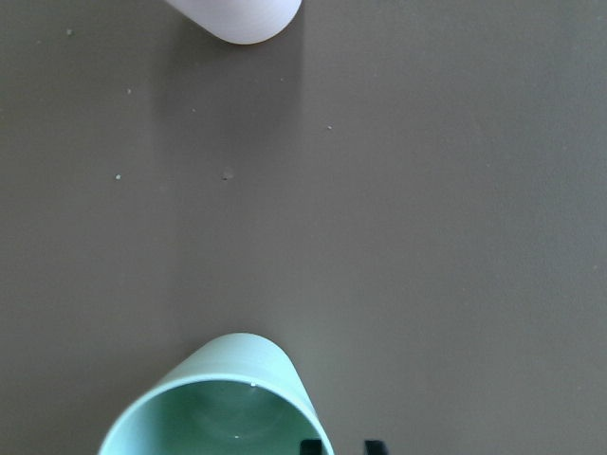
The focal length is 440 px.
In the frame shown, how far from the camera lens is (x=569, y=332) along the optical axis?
0.205m

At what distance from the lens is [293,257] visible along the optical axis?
0.723 feet

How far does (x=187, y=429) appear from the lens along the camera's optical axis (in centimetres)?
21.1

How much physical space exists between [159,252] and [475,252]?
0.520ft

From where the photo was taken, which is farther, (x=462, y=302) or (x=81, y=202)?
(x=81, y=202)

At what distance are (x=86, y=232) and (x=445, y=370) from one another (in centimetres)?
19.7

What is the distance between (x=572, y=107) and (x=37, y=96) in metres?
0.270

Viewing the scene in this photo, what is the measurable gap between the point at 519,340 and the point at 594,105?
11.4 centimetres

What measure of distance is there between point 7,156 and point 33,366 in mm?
116

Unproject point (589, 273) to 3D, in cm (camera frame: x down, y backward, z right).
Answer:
(2.2, -20.3, 13.2)

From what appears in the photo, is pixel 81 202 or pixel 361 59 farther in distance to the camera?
pixel 81 202

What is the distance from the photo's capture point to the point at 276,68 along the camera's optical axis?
0.219m

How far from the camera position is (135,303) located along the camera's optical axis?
0.232m

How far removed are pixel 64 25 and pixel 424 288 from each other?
0.231 m

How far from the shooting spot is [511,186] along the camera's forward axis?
0.676 ft

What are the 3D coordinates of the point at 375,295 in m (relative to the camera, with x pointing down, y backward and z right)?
(0.034, -0.216, 0.035)

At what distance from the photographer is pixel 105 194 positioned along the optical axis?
0.760 feet

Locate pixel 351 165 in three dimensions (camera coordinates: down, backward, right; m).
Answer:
(-0.030, -0.215, 0.023)

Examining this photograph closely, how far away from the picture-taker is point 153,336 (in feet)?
0.757

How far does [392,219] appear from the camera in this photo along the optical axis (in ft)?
0.701

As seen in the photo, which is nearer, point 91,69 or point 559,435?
point 559,435
